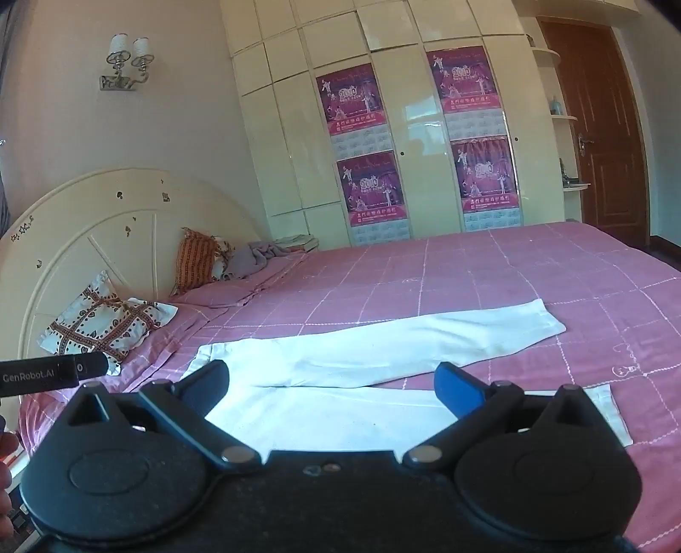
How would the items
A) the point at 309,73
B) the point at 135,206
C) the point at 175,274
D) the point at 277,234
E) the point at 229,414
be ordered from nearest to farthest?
1. the point at 229,414
2. the point at 135,206
3. the point at 175,274
4. the point at 309,73
5. the point at 277,234

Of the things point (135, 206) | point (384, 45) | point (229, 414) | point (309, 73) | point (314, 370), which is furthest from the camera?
point (309, 73)

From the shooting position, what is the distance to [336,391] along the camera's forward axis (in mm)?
537

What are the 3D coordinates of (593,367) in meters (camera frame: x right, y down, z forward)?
(0.445, 0.130, 0.399)

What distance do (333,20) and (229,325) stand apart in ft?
6.71

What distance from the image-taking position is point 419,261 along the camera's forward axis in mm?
1156

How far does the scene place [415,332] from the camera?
0.66 metres

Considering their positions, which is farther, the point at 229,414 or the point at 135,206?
the point at 135,206

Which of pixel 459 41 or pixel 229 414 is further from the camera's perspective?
pixel 459 41

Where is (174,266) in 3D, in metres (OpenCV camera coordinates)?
(-0.743, -0.115, 1.348)

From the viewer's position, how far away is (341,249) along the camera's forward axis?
1627 millimetres

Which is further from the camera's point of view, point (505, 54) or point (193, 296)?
point (505, 54)

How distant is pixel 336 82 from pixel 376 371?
192.2 cm

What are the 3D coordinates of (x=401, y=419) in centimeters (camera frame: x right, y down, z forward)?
(9.7, 18.6, 43.2)

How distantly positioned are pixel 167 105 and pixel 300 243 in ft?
4.05

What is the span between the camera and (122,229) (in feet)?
3.56

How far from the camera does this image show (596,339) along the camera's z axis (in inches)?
17.85

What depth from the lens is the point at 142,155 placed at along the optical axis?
46.99 inches

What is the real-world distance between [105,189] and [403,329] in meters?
1.23

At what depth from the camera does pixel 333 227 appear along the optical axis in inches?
84.70

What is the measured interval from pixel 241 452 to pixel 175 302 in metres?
1.30

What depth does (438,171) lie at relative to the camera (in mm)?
1828

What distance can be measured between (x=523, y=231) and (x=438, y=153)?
836 mm
